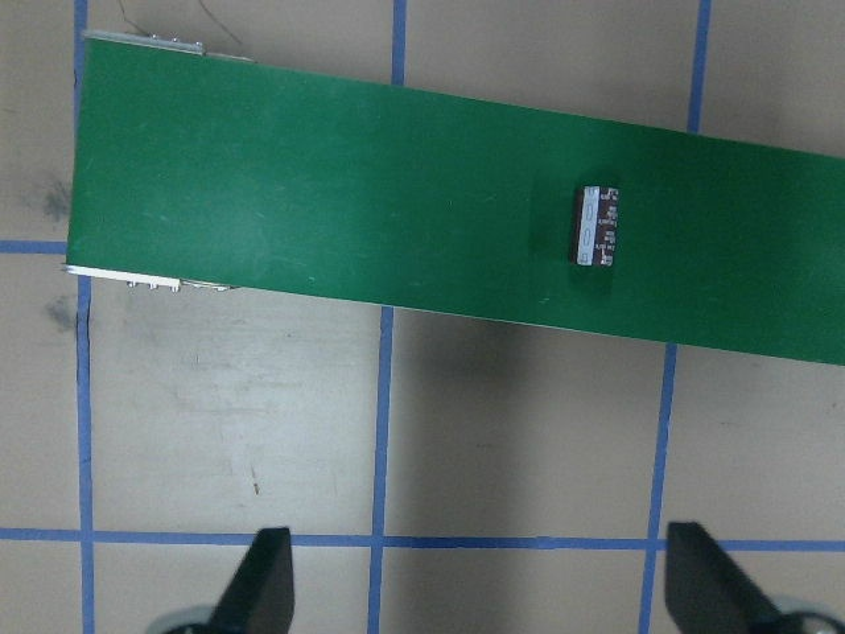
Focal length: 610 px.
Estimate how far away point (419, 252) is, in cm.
43.1
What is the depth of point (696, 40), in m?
0.492
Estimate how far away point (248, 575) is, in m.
0.122
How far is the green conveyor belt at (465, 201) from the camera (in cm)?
42.5
